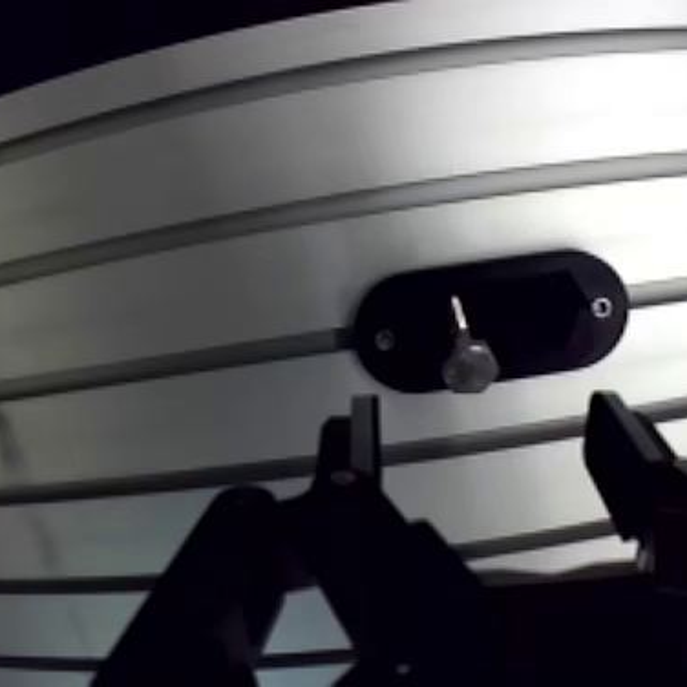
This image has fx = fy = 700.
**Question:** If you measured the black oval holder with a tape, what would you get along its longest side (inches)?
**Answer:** ~4.2 in

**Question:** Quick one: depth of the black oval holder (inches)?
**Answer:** ~9.8 in

